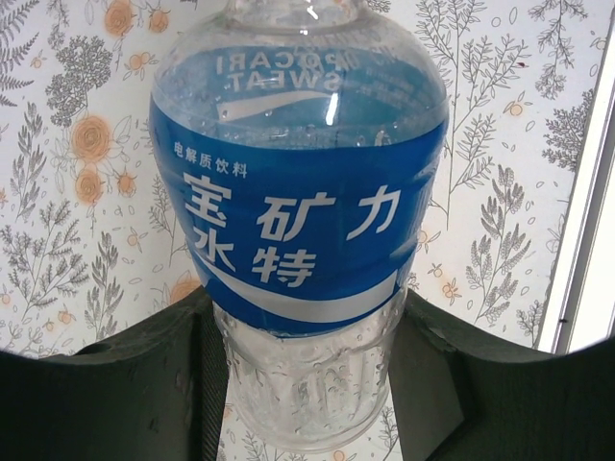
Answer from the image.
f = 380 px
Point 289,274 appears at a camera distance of 7 cm.
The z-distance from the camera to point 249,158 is 6 cm.
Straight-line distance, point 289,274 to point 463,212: 23 cm.
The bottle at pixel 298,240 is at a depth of 7 cm.
